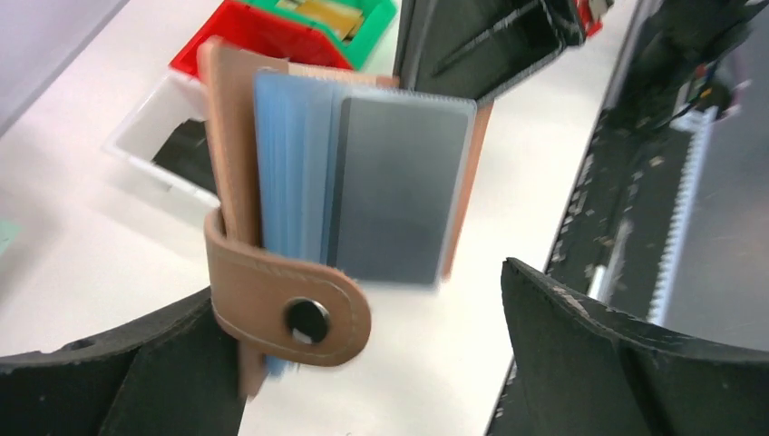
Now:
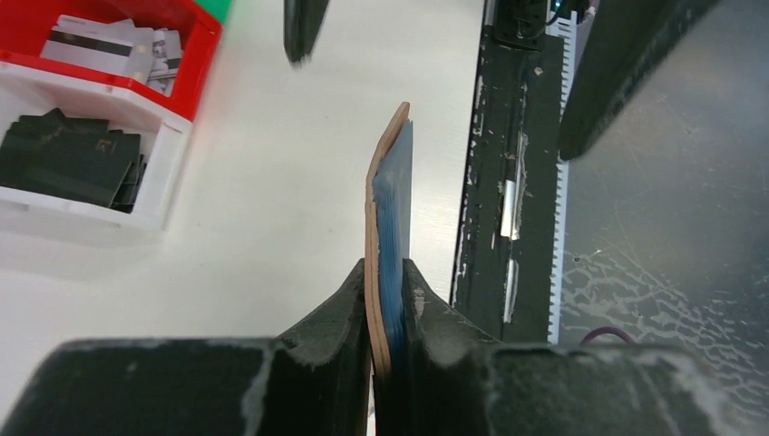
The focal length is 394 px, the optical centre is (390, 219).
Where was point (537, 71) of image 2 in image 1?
[654, 161]
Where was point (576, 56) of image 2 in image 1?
[706, 154]
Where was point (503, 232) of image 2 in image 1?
hidden
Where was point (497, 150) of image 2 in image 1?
[593, 232]
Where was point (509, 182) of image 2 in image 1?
[600, 268]
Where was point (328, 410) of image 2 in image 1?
on the gripper
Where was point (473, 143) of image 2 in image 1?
[568, 220]
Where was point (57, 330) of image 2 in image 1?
[156, 293]
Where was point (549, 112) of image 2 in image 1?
[661, 205]
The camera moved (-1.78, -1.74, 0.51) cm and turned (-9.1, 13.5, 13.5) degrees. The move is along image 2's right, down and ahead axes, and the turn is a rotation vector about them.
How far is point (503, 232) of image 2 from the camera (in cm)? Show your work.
In image 1: hidden, so can't triangulate
Depth ≈ 46.1 cm
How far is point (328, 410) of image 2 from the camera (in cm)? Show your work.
In image 1: it moves with the camera, so can't triangulate
Depth ≈ 5.4 cm
